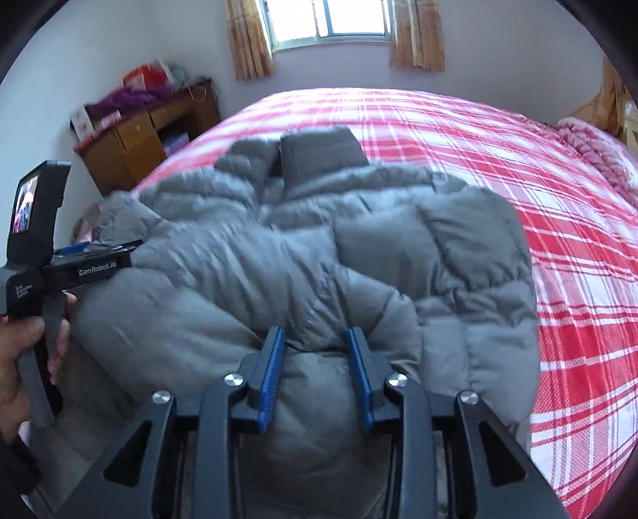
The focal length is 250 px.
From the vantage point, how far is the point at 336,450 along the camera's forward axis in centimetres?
7.7

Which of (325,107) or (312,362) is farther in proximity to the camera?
(325,107)

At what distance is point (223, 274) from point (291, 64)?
2.05m

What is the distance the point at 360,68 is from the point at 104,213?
6.332ft

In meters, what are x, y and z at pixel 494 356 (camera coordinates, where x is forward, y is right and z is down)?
(0.096, 0.096, 0.044)

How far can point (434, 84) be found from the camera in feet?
4.08

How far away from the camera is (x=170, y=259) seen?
13.6 cm

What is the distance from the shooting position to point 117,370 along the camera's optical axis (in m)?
0.09

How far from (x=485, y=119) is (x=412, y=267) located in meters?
0.79

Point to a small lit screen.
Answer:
[26,203]

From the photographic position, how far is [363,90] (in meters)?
0.81

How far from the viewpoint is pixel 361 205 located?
191 mm

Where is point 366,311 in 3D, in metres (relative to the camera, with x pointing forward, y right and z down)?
(0.119, 0.027, 0.019)

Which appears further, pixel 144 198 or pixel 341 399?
pixel 144 198

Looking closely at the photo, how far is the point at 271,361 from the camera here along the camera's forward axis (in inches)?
3.55

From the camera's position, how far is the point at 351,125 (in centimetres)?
43.9

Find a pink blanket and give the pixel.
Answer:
(594, 156)

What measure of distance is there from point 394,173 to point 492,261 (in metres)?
0.14
